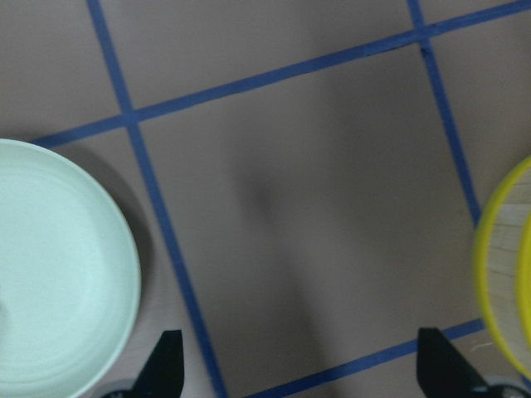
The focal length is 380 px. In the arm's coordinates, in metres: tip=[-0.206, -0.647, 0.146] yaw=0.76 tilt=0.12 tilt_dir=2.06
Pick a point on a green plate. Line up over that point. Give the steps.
Green plate: at (70, 269)
Spot straight below the gripper: (277, 274)
Gap right in the image ≈ -0.159 m
Gap up in the image ≈ 0.007 m
Image right, in the arm's axes = (cos(yaw), sin(yaw)) = (cos(0.76), sin(0.76)) = (0.725, 0.689)
Image up, in the arm's axes = (-sin(yaw), cos(yaw)) = (-0.689, 0.725)
Move = gap right × image right + gap up × image up = -0.159 × (0.725, 0.689) + 0.007 × (-0.689, 0.725) = (-0.120, -0.104) m
New position = tip + move = (-0.206, -0.647) + (-0.120, -0.104) = (-0.326, -0.751) m
Distance to move = √((-0.120)² + (-0.104)²) = 0.159 m
Lined up before moving (within 0.02 m)? 0.159 ≥ 0.02, so no
